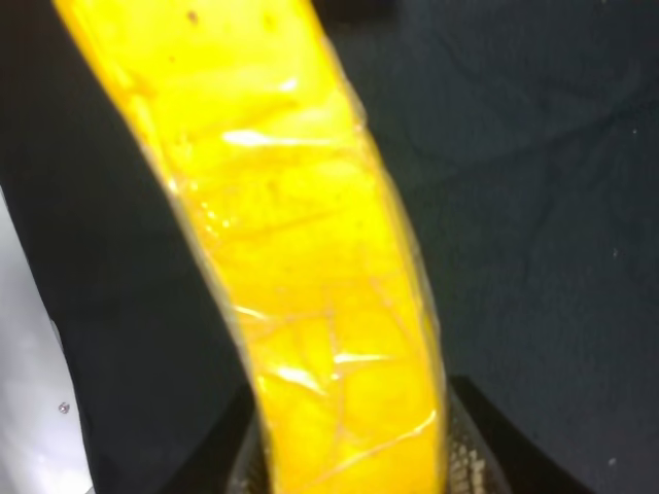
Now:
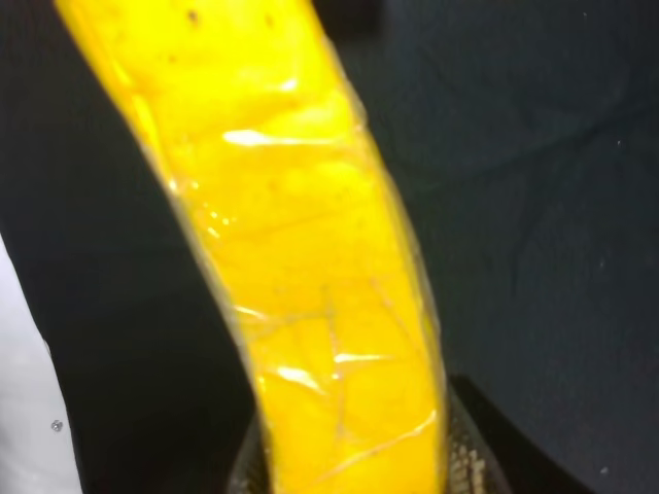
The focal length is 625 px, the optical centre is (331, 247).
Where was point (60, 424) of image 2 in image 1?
[67, 406]
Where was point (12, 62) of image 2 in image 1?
[22, 40]
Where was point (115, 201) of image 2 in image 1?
[125, 183]
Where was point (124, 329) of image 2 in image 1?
[132, 312]
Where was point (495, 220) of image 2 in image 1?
[508, 209]
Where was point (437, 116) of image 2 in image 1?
[451, 103]
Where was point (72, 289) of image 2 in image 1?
[81, 271]
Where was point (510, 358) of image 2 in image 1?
[519, 348]
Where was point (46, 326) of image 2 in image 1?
[54, 308]
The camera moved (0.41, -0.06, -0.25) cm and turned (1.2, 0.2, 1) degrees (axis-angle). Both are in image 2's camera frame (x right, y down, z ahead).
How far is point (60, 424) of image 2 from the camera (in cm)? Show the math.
Match in image 1: (67, 406)
Lens distortion: small
With the camera's turn undone = (67, 406) rotated by (-1.2, -0.2, -1) degrees = (66, 425)
Disparity in x = 66 - 60 = 6 px, too small to triangulate
Depth by eye ≈ 35.3 cm
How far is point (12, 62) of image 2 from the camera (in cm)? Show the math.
Match in image 1: (22, 40)
Lens distortion: small
With the camera's turn undone = (22, 40) rotated by (-1.2, -0.2, -1) degrees = (18, 59)
Disparity in x = 18 - 12 = 6 px, too small to triangulate
Depth by eye ≈ 33.6 cm
